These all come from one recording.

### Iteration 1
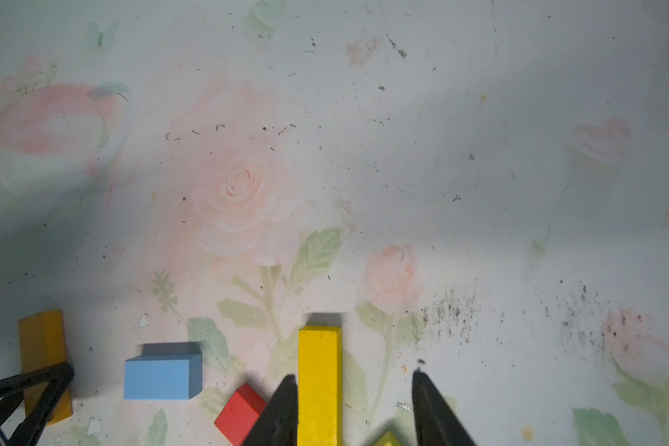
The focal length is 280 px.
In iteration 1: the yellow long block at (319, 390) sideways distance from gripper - Left 0.020 m.

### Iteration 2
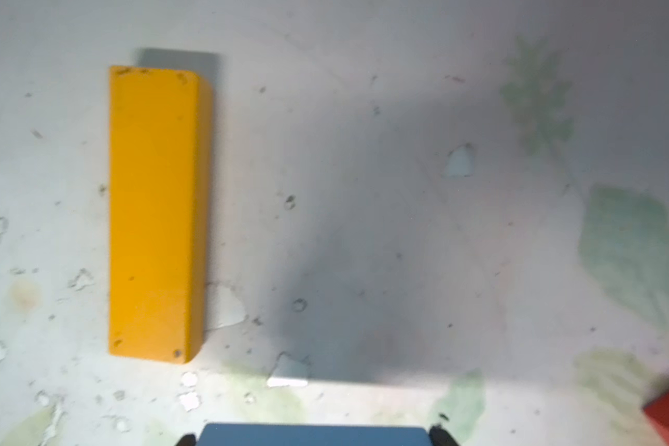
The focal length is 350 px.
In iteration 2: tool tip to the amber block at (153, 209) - 0.080 m.

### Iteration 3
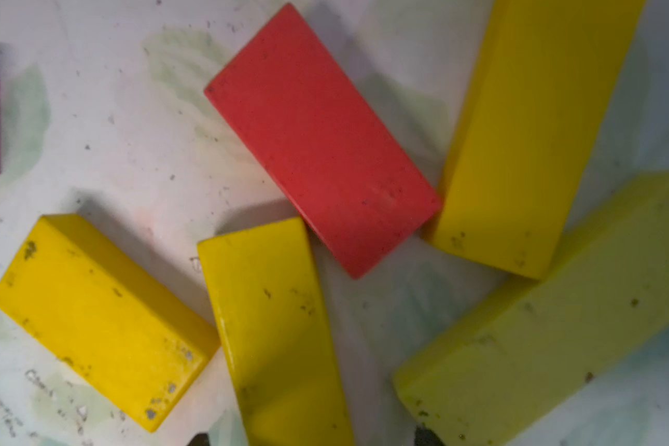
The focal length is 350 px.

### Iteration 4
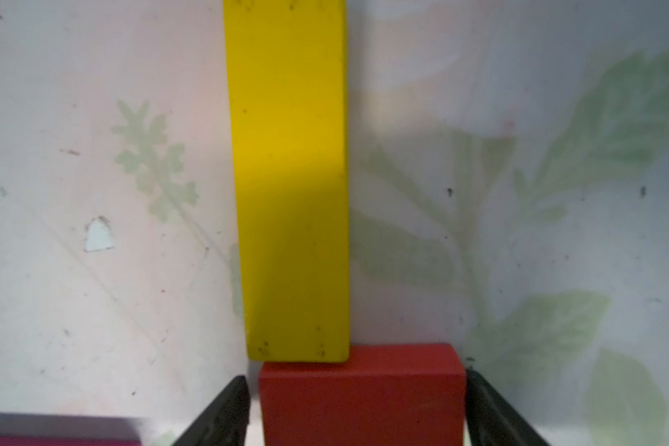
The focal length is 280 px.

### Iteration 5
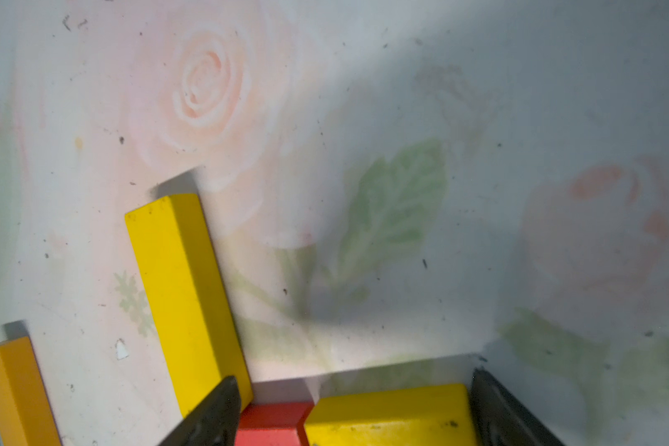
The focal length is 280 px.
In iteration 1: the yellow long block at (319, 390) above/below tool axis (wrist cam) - Down 0.101 m.
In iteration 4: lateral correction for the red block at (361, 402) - Right 0.004 m.
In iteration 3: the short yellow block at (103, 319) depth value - 0.098 m.
